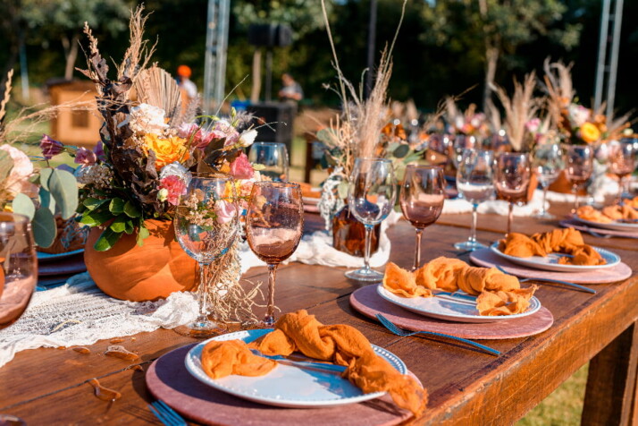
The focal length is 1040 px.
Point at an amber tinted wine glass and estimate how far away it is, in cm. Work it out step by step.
Position in the image: (274, 228)
Edge pixels: (267, 325), (276, 182)
Span in pixels = √((276 − 267)² + (325 − 182)²) = 143 px
Physical span ≈ 19.3 cm
Distance from the camera = focal length × physical span ÷ span in pixels = 1040 × 19.3 ÷ 143 = 140.4 cm
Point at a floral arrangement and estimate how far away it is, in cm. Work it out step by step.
Position in the image: (147, 145)
Edge pixels: (138, 243), (142, 7)
Span in pixels = √((142 − 138)² + (243 − 7)²) = 236 px
Physical span ≈ 34.7 cm
Distance from the camera = focal length × physical span ÷ span in pixels = 1040 × 34.7 ÷ 236 = 152.9 cm
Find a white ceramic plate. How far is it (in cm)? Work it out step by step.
Position in the image: (287, 380)
Edge pixels: (187, 368), (405, 373)
Span in pixels = √((405 − 187)² + (373 − 368)²) = 218 px
Physical span ≈ 24.7 cm
Distance from the camera = focal length × physical span ÷ span in pixels = 1040 × 24.7 ÷ 218 = 117.8 cm
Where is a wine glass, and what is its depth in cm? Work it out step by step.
Position in the image: (206, 234)
Edge pixels: (201, 336), (210, 173)
Span in pixels = √((210 − 201)² + (336 − 173)²) = 163 px
Physical span ≈ 22.1 cm
Distance from the camera = focal length × physical span ÷ span in pixels = 1040 × 22.1 ÷ 163 = 141.0 cm
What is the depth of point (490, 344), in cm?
141.9
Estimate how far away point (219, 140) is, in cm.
152.8
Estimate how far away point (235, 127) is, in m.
1.590
